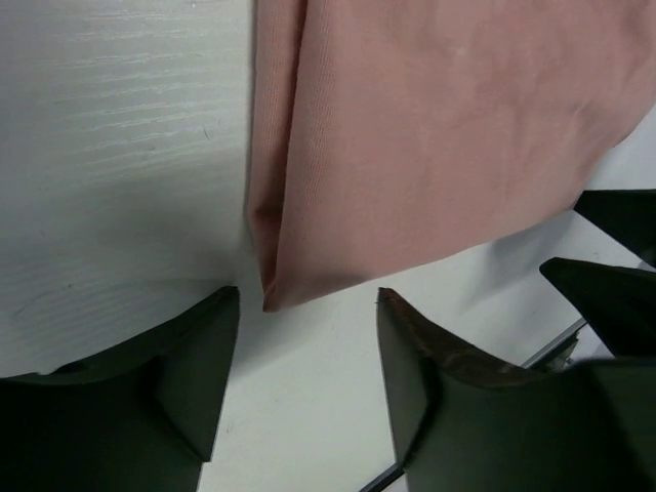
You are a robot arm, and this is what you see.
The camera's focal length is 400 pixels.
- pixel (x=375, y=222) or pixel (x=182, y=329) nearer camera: pixel (x=182, y=329)
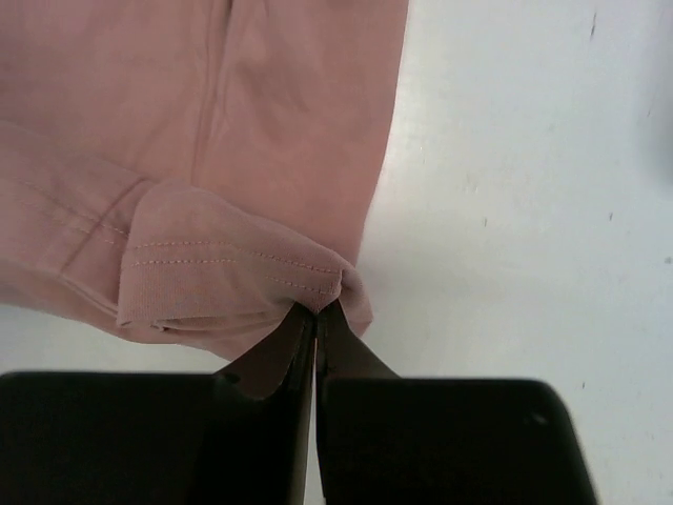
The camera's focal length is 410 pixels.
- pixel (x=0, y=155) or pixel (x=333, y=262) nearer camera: pixel (x=333, y=262)
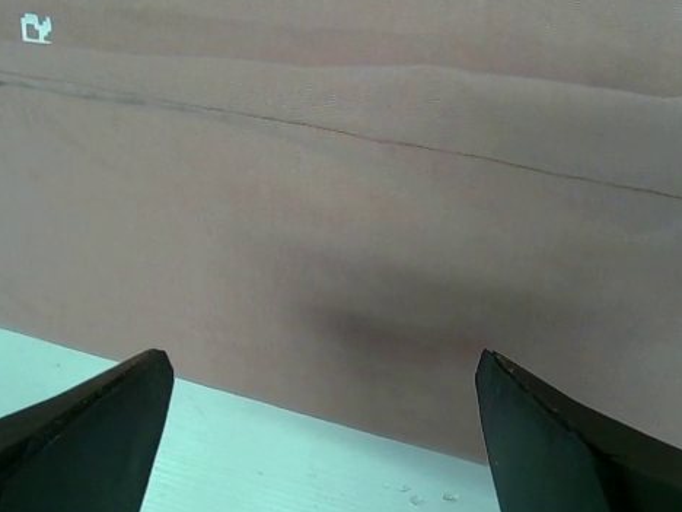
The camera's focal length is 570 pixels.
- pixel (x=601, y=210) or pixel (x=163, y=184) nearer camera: pixel (x=601, y=210)
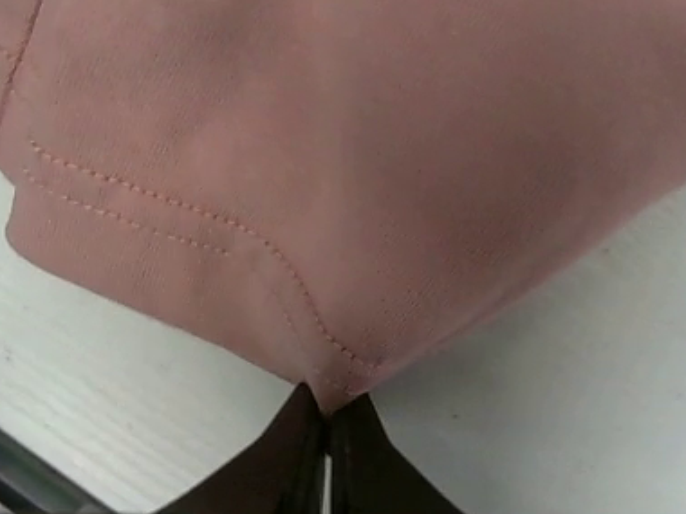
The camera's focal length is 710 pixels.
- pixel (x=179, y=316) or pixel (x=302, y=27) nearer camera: pixel (x=302, y=27)
